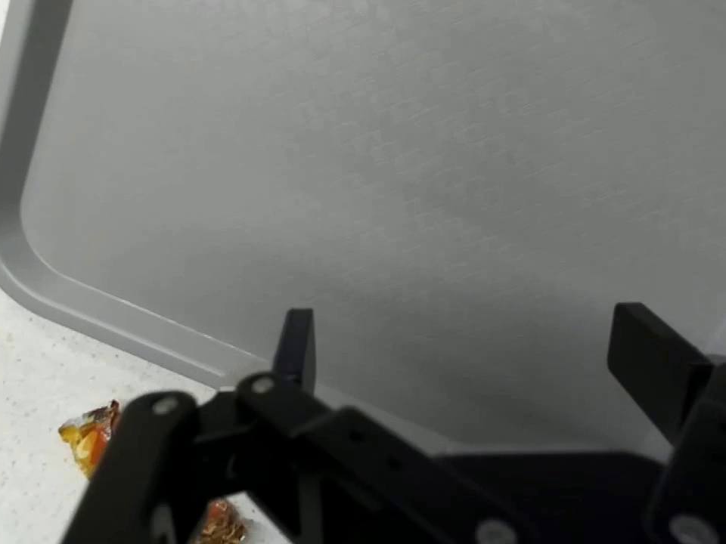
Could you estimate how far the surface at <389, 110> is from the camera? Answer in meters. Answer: I'd say 0.276 meters.
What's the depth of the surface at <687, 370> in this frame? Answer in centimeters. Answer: It's roughly 12.2 centimeters from the lens.
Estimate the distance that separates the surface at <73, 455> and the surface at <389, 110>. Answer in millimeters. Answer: Around 266 millimeters, point to point.
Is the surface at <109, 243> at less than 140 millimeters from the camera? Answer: no
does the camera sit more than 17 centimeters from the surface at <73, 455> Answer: yes
